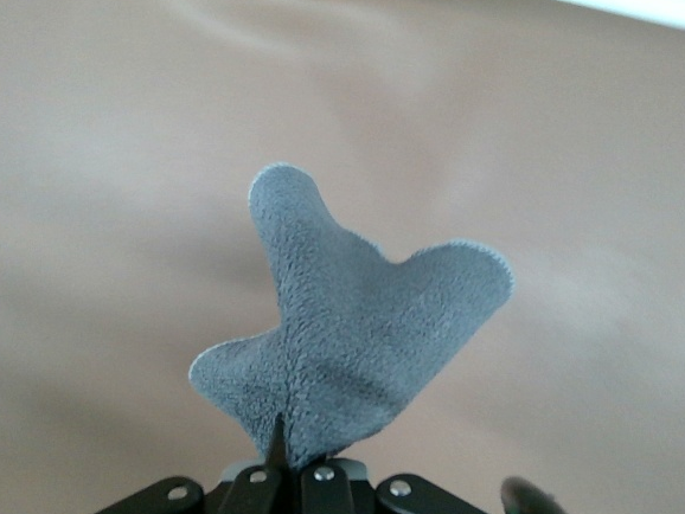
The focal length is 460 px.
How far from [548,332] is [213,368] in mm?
380

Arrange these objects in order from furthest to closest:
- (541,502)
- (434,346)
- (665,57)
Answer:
(665,57) → (541,502) → (434,346)

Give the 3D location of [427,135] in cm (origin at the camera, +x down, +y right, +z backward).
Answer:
(-12.2, 8.5, -46.6)

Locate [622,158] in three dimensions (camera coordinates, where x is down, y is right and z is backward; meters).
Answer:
(-0.094, 0.265, -0.438)

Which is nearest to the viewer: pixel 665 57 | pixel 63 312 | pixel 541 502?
pixel 541 502

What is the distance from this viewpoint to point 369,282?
0.510 feet

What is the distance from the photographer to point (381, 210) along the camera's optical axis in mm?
473

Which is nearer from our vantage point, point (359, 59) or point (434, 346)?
point (434, 346)

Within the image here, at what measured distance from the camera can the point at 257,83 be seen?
0.490 metres

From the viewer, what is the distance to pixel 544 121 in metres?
0.448

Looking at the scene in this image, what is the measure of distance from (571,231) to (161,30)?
48.4 centimetres

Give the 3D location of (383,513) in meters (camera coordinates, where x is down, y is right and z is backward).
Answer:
(0.060, 0.010, -0.105)

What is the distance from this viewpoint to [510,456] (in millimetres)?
448

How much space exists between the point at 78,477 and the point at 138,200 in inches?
12.68

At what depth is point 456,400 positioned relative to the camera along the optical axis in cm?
45.7

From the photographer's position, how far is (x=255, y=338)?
0.159m

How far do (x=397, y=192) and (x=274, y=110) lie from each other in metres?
0.157

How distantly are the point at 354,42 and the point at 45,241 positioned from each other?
408 mm

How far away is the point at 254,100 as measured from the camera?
0.490 m

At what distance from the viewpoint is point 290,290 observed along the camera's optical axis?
0.484 feet

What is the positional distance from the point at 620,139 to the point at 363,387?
0.420 metres

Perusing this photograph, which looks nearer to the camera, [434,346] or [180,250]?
[434,346]
